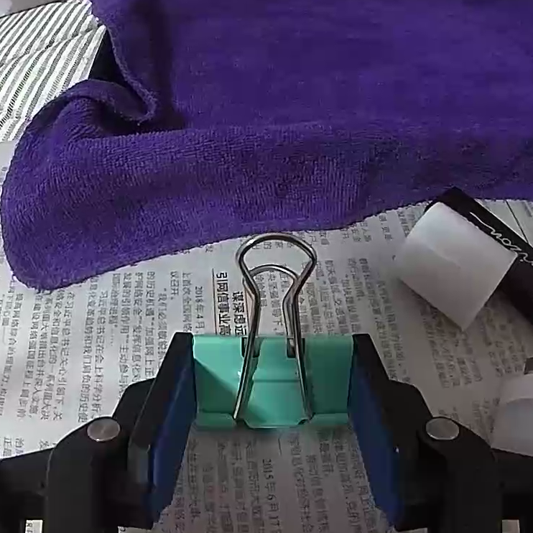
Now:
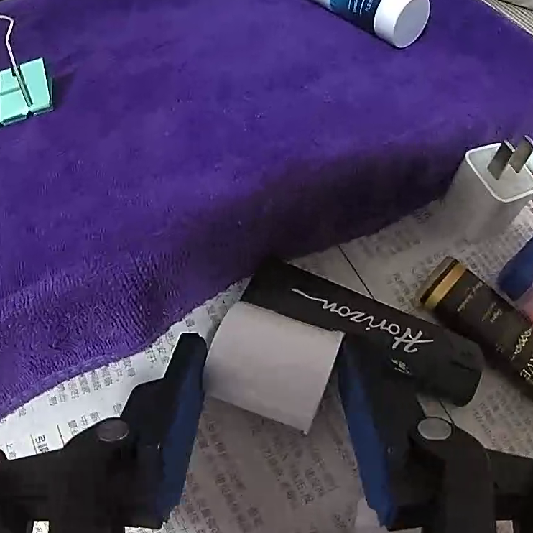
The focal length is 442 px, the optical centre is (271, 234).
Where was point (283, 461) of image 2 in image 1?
[441, 345]
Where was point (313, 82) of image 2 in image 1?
[495, 84]
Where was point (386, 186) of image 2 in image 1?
out of view
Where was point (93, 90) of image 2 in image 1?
[312, 40]
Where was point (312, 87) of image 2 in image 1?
[494, 88]
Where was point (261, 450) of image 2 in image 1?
[424, 329]
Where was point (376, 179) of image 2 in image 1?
out of view
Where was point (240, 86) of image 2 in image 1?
[437, 70]
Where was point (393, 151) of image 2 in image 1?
out of view
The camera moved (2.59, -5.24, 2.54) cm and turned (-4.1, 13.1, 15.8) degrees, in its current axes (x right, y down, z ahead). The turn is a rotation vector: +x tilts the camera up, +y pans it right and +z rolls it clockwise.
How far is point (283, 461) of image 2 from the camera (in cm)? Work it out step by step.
Match in image 1: (441, 345)
Lens distortion: too large to triangulate
Depth ≈ 11.6 cm
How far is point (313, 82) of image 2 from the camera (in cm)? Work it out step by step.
Match in image 1: (495, 84)
Lens distortion: too large to triangulate
Depth ≈ 20.7 cm
